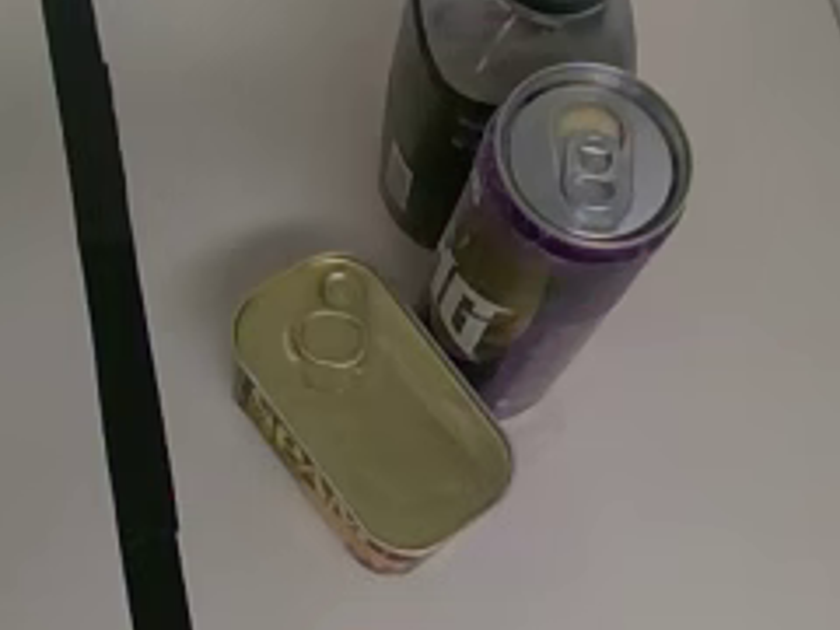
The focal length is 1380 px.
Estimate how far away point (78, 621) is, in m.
0.44
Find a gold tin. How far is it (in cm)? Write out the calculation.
Location: (351, 393)
Edges: (266, 282), (456, 529)
Size in pixels = sqrt((456 - 266)^2 + (529 - 282)^2) = 312 px
Real size ≈ 10.0 cm
Depth = focal length * real size / size in pixels = 1380 * 10.0 / 312 = 44.2 cm
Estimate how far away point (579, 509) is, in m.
0.49
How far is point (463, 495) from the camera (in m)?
0.43
